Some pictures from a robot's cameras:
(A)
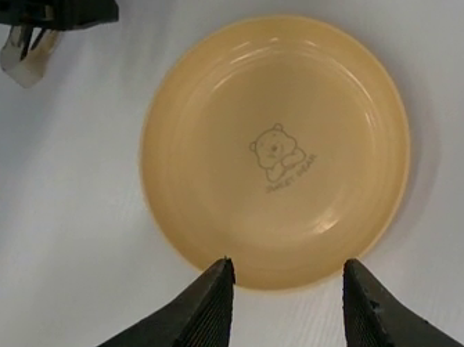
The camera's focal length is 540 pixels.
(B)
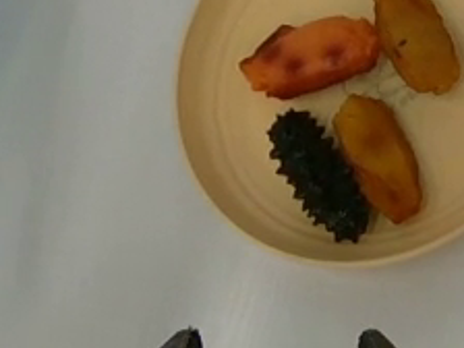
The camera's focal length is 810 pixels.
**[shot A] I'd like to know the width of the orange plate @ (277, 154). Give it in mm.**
198 mm wide.

